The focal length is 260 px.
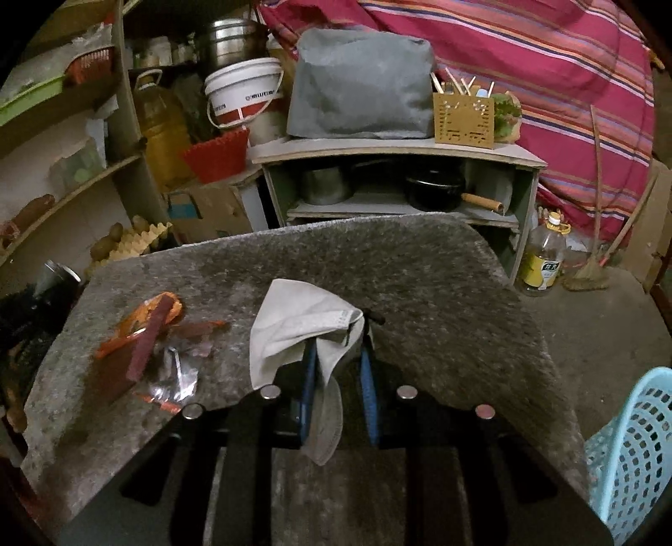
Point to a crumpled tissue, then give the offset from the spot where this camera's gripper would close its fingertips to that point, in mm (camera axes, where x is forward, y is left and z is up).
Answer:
(294,327), offset (3, 24, 10)

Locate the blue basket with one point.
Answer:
(630,453)

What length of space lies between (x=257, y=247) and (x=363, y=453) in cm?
28.5

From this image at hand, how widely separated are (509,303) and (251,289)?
271 millimetres

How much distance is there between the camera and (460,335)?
0.19 m

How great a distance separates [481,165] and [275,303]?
721mm

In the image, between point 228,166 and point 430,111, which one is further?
point 228,166

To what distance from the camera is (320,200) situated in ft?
2.60

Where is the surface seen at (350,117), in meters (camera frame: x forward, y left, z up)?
(0.625, -0.037, 0.442)

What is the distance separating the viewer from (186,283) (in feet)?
1.01

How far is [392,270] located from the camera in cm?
27.0

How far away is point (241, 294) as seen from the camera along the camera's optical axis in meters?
0.28

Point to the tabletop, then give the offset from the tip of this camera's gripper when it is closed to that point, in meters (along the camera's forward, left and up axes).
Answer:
[420,269], offset (0.134, -0.086, 0.044)

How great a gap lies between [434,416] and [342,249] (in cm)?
26.0

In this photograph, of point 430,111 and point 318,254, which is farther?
point 430,111

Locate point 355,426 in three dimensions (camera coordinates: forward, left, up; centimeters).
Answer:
(15.3, -1.2, -10.1)

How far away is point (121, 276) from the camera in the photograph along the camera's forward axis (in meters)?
0.35

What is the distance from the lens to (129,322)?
0.26 metres

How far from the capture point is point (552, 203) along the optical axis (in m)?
0.81

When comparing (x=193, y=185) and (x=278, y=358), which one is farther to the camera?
(x=193, y=185)
